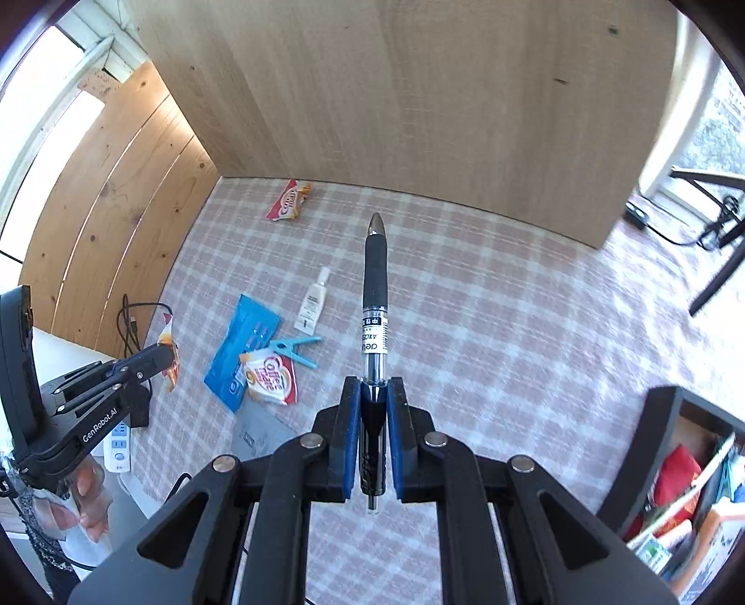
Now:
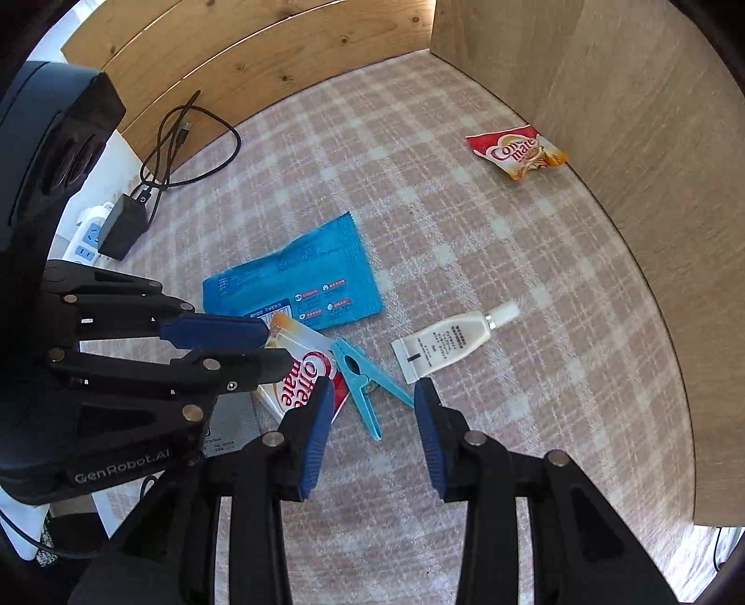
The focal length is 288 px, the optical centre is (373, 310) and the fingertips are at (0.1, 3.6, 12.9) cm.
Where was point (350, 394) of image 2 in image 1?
[292, 359]
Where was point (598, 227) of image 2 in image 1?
[350, 195]
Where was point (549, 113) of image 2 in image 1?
[291, 162]
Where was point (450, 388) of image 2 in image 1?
[329, 322]
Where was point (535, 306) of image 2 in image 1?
[339, 259]
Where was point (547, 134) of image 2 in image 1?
[299, 175]
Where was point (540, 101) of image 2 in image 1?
[282, 158]
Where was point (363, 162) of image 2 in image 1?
[233, 268]
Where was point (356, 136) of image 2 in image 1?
[221, 259]
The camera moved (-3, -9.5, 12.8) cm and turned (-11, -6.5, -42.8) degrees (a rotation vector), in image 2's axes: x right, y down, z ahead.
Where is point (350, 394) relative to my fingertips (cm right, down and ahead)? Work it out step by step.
Same point in image 1: (292, 359)
Lens distortion: small
Without the rotation = (292, 359) rotated by (11, 6.5, 42.8) degrees = (331, 253)
Parallax in y = 253 - 394 = -141 px
Pixels from centre = 253 - 310 = -57 px
Depth = (focal length * move down - pixels from centre * move ahead) / parallax = (288 * (-9.5) - (-57) * 12.8) / (-141) = (-2736 - (-729.6)) / (-141) = -2006.4 / (-141) = 14.2 cm
Right of the camera = (x - centre x) * depth / focal length = (350 - 373) * 14.2 / 288 = -1.1 cm
Down from the camera = (y - centre y) * depth / focal length = (394 - 310) * 14.2 / 288 = 4.1 cm
Offset = (right, down, depth) - fingertips = (-1.1, 4.1, 14.2) - (0.1, 3.6, 12.9) = (-1.2, 0.5, 1.3) cm
Between the fingers? maybe
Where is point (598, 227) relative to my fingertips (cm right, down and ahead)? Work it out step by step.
Same point in image 1: (350, 195)
Lens distortion: too large to triangulate
Depth by eye ~ 13.9 cm
Right of the camera ~ 14.7 cm
Down from the camera ~ -5.4 cm
Offset = (right, down, depth) - fingertips = (14.7, -5.4, 13.9) - (0.1, 3.6, 12.9) = (14.6, -9.0, 1.0) cm
Between the fingers? no
